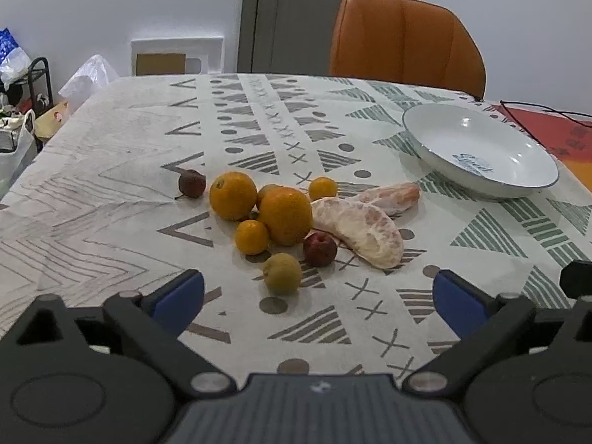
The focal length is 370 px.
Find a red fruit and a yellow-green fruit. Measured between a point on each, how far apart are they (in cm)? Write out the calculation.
Red fruit: pixel (320, 247), depth ~ 25.7 cm
Yellow-green fruit: pixel (281, 272), depth ~ 22.9 cm
Gap across the image ~ 2.7 cm
Depth gap = 25.7 - 22.9 = 2.8 cm
Distance = sqrt(gap across the image**2 + depth gap**2) = sqrt(2.7**2 + 2.8**2) = 3.9 cm
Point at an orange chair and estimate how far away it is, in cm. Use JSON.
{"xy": [405, 44], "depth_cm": 91.9}
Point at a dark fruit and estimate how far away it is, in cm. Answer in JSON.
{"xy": [191, 183], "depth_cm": 29.9}
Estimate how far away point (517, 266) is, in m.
0.286
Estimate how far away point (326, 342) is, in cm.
20.8
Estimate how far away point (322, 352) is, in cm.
20.2
